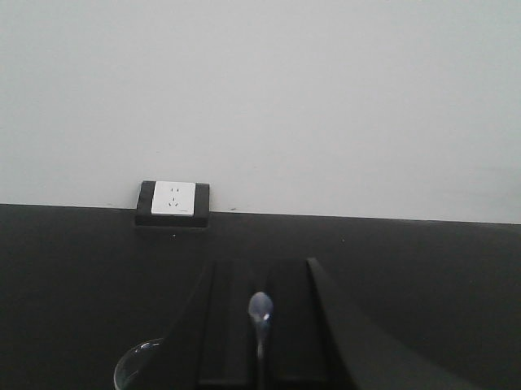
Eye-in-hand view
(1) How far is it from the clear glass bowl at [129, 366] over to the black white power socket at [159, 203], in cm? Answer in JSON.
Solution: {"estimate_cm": 50}
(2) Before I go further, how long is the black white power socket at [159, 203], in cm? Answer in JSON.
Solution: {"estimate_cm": 14}
